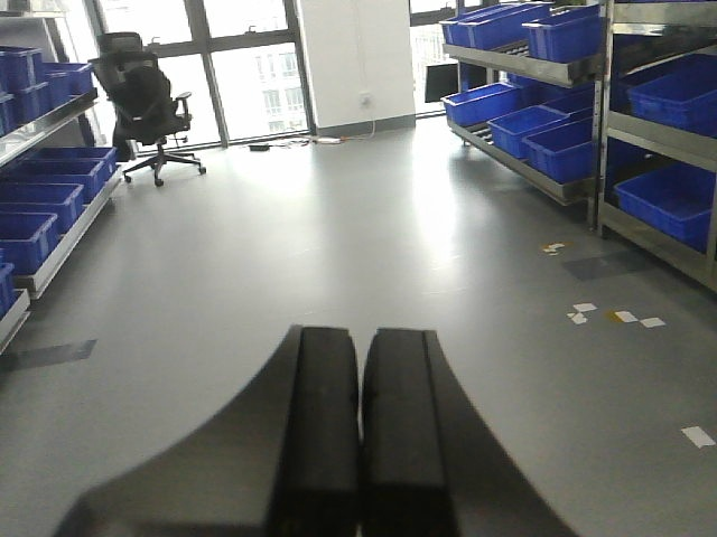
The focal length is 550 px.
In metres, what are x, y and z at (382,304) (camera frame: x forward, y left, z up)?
(2.112, -0.138, -0.233)

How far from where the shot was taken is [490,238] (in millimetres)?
2550

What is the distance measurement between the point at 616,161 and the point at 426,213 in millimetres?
925

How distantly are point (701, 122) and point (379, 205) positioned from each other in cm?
165.2

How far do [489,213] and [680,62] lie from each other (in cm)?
102.8

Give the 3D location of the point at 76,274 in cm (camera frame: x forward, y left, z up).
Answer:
(269.4, 129.9, -14.8)

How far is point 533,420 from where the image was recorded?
4.876ft

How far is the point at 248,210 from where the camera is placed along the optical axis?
3314 mm

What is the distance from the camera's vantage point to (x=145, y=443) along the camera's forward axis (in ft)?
5.09

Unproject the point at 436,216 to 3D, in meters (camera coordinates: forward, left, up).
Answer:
(2.875, -0.467, 0.143)

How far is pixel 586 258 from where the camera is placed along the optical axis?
7.439 feet

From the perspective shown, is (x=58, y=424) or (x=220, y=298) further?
(x=220, y=298)

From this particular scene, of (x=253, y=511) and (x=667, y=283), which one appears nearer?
(x=253, y=511)

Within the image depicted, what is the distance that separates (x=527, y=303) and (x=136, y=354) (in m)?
1.41

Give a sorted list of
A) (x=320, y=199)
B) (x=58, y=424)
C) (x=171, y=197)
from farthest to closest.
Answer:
(x=171, y=197) → (x=320, y=199) → (x=58, y=424)

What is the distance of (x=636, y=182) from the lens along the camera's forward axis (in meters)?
2.24

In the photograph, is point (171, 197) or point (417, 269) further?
point (171, 197)

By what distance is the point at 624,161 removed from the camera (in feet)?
8.14

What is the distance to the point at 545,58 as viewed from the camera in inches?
96.48

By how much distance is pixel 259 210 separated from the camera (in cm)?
329.5

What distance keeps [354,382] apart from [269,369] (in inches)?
0.63

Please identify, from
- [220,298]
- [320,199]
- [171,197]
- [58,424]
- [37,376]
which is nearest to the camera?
[58,424]

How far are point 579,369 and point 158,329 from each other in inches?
58.41
